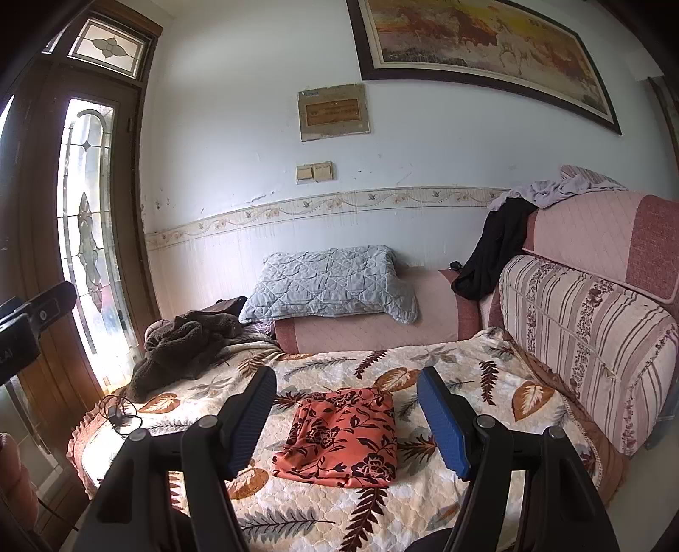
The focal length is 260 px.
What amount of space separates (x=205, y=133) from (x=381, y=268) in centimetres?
118.5

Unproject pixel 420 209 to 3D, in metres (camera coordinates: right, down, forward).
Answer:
(0.350, -0.413, 1.116)

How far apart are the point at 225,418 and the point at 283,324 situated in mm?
949

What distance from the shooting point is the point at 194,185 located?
115.3cm

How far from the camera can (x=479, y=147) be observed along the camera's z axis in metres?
1.003

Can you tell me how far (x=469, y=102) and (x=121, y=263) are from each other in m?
2.000

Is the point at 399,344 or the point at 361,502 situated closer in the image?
the point at 361,502

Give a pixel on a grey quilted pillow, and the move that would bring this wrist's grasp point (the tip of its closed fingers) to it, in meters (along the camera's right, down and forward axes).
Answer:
(327, 280), offset (-0.063, -0.103, 0.814)

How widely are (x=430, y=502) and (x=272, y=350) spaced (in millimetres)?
795

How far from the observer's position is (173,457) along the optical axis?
63 mm

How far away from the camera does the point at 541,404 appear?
481mm

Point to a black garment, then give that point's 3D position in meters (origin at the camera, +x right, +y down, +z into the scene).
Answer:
[492,251], at (0.556, -0.181, 0.855)

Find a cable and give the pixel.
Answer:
(121, 414)

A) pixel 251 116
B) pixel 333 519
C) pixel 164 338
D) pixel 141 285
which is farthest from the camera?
pixel 141 285

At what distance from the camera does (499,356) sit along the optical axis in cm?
75.2

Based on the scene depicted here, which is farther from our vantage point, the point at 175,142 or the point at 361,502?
the point at 175,142

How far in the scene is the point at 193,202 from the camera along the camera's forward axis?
118.3 centimetres

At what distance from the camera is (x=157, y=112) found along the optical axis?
3.186 ft

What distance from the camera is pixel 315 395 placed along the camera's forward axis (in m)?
0.652

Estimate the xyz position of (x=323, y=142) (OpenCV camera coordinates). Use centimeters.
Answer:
(-9.9, -73.6, 106.0)

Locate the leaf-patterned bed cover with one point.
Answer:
[450,378]
